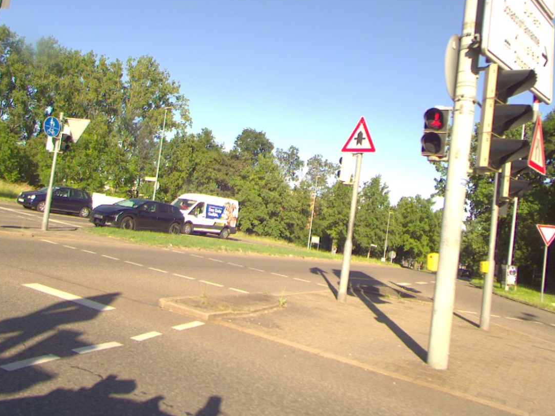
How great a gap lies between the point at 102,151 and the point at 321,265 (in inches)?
2137

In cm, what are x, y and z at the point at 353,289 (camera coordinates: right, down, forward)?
(185, 194, 1248)

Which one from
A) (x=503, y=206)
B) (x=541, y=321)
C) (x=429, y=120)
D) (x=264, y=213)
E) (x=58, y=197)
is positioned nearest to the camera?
(x=429, y=120)

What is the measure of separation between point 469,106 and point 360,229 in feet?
245

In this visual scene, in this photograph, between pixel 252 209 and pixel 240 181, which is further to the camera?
pixel 240 181

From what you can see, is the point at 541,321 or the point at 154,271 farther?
the point at 541,321

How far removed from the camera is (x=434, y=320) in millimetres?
9952

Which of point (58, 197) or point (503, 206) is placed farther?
point (58, 197)

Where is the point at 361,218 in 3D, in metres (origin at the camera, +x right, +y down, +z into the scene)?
(12.81, 1.50, 77.89)

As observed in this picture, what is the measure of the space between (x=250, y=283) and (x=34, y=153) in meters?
70.8

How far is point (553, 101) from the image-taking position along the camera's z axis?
7.01 metres

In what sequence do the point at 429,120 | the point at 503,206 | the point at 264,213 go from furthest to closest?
1. the point at 264,213
2. the point at 503,206
3. the point at 429,120

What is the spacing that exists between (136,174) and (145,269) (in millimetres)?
63966

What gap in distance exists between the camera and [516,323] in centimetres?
1189

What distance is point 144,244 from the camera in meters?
15.8

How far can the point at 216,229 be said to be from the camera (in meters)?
30.2

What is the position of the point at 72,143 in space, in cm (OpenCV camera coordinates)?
(-649, -195, 1557)

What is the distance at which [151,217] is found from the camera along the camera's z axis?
21351 millimetres

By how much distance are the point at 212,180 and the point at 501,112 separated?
71.9m

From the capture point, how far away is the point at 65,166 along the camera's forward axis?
212ft

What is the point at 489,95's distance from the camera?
5.64 metres

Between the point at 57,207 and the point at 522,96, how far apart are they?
24.5 meters

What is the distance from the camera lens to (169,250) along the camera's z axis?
15778mm
